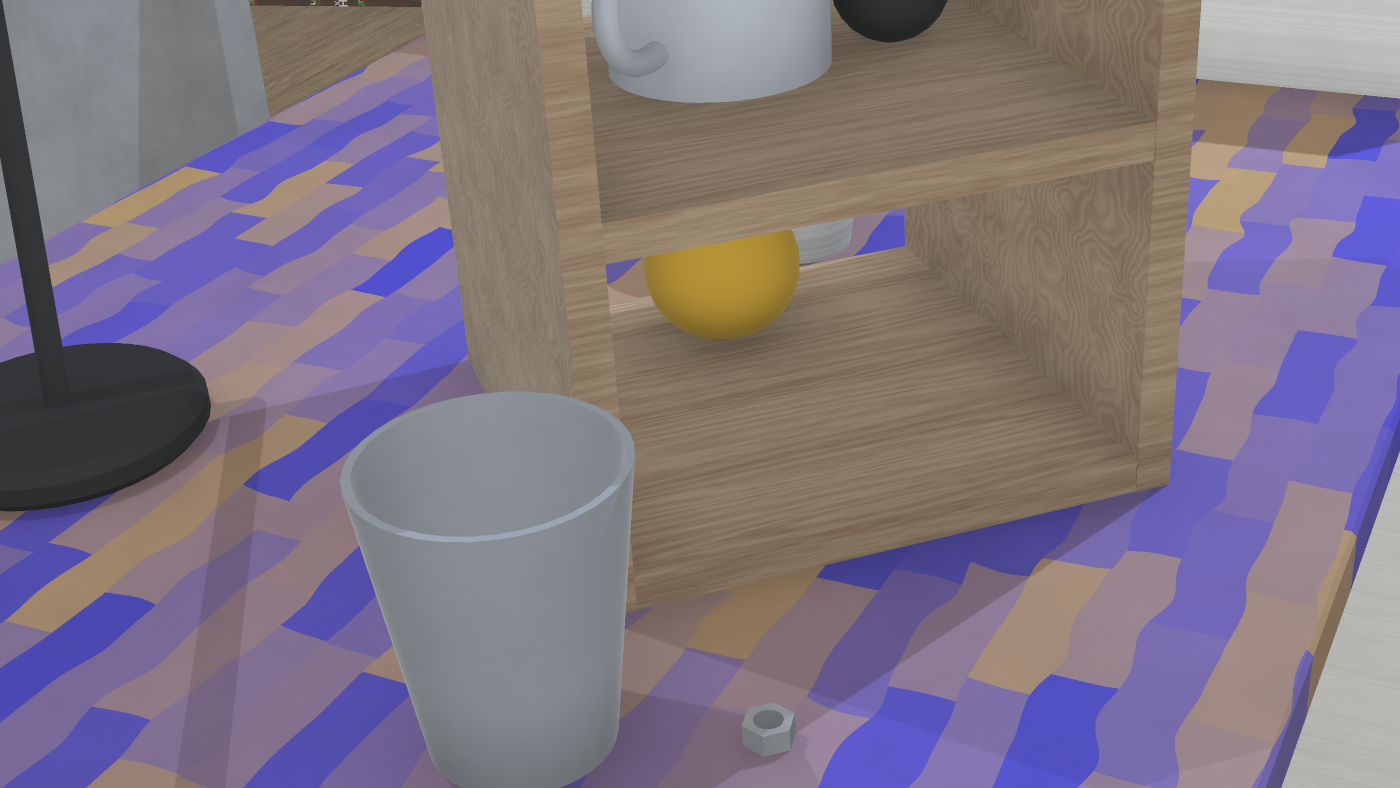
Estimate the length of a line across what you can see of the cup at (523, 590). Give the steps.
True size ≈ 7.8 cm
Opposite edges: (374, 590), (626, 590)
Apparent size = 626 - 374 = 252 px
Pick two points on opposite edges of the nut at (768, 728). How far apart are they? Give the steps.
True size ≈ 1.7 cm
Opposite edges: (742, 731), (794, 727)
Apparent size = sqrt((794 - 742)^2 + (731 - 727)^2) = 52 px
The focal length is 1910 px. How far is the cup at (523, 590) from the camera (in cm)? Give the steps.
Distance from the camera = focal length * true size / apparent size = 1910 * 7.8 / 252 = 59.1 cm
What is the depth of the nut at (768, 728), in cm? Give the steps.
Distance from the camera = focal length * true size / apparent size = 1910 * 1.7 / 52 = 62.4 cm
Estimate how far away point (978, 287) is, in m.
0.863
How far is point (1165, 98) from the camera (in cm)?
67.8
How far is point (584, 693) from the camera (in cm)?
60.3
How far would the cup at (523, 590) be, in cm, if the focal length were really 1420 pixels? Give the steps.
Distance from the camera = focal length * true size / apparent size = 1420 * 7.8 / 252 = 44.0 cm
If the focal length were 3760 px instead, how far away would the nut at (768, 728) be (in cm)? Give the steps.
Distance from the camera = focal length * true size / apparent size = 3760 * 1.7 / 52 = 122.9 cm
